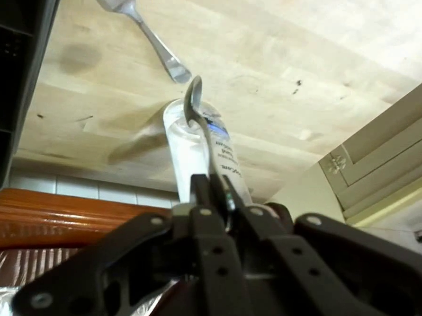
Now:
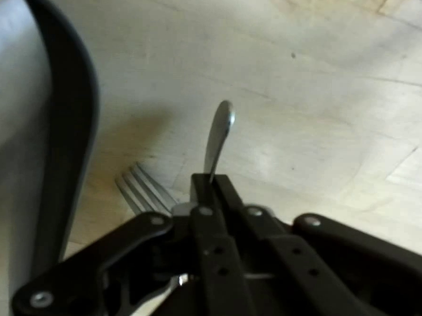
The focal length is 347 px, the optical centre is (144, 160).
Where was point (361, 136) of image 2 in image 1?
out of view
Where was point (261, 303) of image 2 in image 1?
on the gripper
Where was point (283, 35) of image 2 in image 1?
out of view
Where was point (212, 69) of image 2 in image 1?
out of view
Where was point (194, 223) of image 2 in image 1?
on the gripper
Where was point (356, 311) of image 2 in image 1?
on the gripper
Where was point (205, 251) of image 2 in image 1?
on the gripper
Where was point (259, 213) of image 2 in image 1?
on the gripper
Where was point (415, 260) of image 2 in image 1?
on the gripper
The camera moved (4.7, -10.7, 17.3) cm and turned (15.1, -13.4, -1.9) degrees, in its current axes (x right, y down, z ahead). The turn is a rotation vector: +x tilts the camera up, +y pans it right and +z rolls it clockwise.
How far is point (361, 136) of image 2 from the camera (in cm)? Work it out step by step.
Match in image 1: out of view, so can't triangulate
Depth by eye ≈ 16.9 cm
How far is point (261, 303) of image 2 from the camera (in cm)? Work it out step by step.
Match in image 1: it moves with the camera, so can't triangulate
Depth by eye ≈ 8.5 cm
